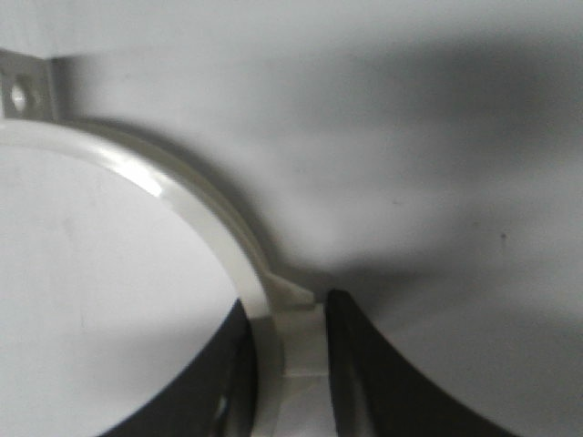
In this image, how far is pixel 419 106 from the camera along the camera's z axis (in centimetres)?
12.3

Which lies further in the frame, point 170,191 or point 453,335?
point 453,335

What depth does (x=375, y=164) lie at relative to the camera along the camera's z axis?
0.126m

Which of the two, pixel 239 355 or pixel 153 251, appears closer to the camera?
pixel 239 355

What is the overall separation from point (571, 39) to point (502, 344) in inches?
3.39

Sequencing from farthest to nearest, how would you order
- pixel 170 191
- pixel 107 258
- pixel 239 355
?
pixel 107 258 > pixel 170 191 > pixel 239 355

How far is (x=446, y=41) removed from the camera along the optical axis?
120 mm

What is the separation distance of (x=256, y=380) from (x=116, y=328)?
0.248 ft

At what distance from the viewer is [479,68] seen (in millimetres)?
121

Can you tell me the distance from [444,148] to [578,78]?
0.128 ft

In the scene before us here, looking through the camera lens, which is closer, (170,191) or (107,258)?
(170,191)

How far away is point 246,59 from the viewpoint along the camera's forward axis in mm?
123

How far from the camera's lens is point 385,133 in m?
0.124

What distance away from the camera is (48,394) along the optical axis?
5.47 inches

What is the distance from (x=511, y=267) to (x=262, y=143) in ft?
0.259

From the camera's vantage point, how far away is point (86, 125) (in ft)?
0.394

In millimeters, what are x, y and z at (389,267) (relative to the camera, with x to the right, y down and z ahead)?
(29, 17, 130)

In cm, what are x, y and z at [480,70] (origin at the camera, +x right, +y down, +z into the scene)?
(5.1, -3.7, 12.1)

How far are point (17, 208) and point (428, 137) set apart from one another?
0.388 feet

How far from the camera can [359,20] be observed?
0.120 m

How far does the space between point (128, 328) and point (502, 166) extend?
117mm

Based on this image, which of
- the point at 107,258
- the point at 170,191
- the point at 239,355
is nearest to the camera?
the point at 239,355

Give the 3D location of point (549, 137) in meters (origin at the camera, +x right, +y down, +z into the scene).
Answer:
(0.071, -0.019, 0.123)
